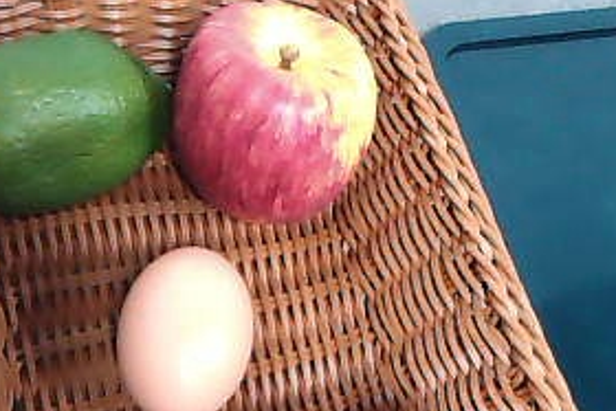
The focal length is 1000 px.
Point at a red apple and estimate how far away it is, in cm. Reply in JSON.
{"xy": [273, 95], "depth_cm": 32.3}
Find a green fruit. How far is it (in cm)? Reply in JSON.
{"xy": [40, 119], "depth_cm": 31.8}
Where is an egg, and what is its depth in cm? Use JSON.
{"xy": [185, 315], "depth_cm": 31.6}
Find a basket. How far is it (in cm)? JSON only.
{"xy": [392, 300], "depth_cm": 37.0}
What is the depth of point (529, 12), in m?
0.481
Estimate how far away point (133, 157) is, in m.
0.344
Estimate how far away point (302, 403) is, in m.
0.358
